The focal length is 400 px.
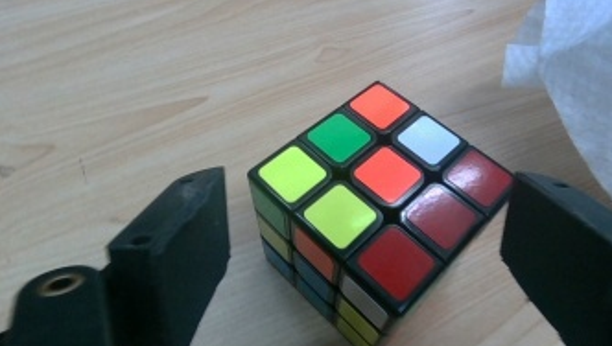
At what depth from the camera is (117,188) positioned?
176mm

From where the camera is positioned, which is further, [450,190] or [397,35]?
[397,35]

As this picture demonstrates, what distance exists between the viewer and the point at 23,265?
0.157 metres

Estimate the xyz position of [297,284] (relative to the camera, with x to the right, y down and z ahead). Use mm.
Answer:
(-3, 40, 141)

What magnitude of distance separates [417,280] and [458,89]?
14.7 centimetres

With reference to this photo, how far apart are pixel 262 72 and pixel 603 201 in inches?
6.93

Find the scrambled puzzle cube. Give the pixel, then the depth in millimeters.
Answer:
(373, 212), 103 millimeters

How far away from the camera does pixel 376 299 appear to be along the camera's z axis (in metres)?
0.093

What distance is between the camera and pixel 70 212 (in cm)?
16.9

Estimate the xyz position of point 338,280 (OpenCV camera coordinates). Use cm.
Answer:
(0.9, 2.9, 10.5)

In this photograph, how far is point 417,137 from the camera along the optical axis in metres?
0.117

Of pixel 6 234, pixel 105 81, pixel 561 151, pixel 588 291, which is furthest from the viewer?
pixel 105 81

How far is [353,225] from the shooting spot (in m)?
0.101

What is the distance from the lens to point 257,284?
0.495 feet

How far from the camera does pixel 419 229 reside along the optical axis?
100 mm

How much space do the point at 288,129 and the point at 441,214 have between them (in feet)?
0.349

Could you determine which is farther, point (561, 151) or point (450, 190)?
point (561, 151)

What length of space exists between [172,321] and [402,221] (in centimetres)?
5.9
